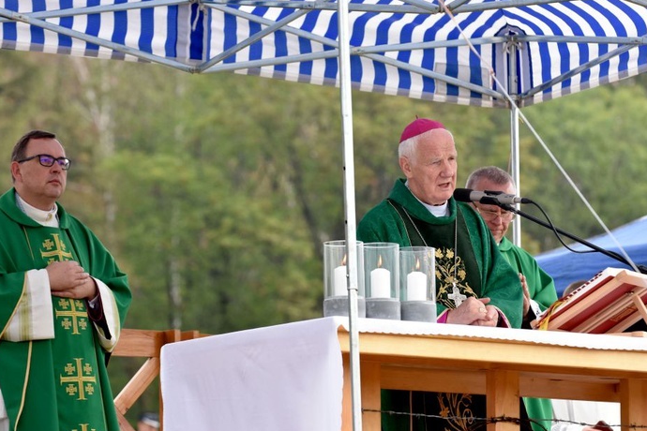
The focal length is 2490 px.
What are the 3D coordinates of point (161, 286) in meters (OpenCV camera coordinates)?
(-3.37, 1.48, 51.91)

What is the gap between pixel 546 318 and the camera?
8.61m

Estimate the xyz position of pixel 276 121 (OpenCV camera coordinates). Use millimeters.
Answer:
(-1060, -2109, 55756)

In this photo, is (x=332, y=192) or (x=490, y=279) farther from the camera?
(x=332, y=192)

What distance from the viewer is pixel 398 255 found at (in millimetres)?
7886

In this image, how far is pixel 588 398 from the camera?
359 inches

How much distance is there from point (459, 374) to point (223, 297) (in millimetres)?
44499

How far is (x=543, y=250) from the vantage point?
180 feet

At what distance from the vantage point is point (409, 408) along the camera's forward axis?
9537mm

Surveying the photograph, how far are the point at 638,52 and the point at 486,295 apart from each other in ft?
15.2

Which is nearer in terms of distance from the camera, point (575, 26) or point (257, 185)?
point (575, 26)

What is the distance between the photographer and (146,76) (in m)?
56.9

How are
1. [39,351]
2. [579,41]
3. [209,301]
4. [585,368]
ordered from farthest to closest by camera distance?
[209,301] > [579,41] > [39,351] > [585,368]

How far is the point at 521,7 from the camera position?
14305 millimetres

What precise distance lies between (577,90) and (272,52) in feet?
7.31

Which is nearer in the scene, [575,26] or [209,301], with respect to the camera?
[575,26]

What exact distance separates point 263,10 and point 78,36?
1.57m

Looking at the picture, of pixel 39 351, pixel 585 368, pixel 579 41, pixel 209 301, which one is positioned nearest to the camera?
pixel 585 368

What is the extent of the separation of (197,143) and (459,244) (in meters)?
45.1

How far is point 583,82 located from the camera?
583 inches

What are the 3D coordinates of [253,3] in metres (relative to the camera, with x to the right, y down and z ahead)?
(-0.33, -1.01, 11.89)

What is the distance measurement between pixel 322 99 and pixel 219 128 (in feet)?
7.74

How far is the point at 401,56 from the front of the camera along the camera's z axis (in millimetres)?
14392
